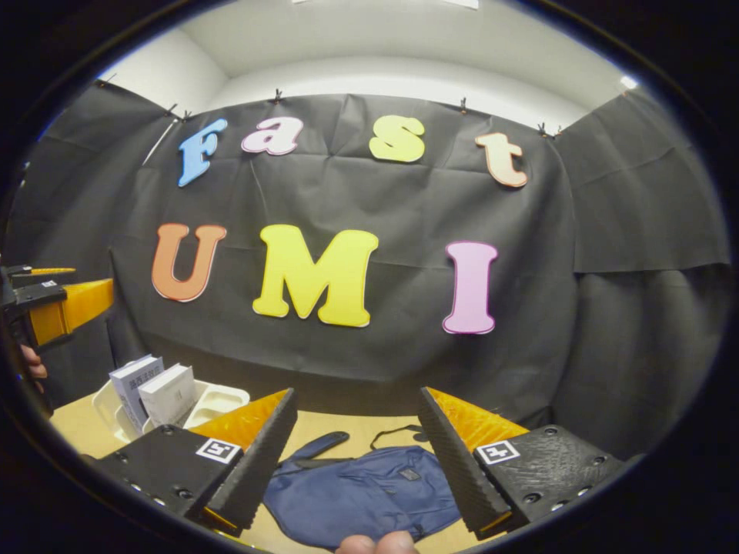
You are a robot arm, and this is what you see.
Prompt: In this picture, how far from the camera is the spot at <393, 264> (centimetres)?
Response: 74.2

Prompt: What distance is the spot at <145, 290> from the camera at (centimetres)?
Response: 63.3

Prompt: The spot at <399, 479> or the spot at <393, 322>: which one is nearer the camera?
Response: spot at <399, 479>

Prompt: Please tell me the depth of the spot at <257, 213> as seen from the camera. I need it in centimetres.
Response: 76.1

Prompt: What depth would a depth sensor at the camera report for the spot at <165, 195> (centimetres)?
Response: 67.8

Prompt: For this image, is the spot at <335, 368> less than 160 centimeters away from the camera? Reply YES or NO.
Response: YES

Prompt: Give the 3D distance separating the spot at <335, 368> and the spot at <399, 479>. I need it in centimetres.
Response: 41.1

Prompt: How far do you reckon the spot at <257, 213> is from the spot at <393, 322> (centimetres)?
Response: 58.9

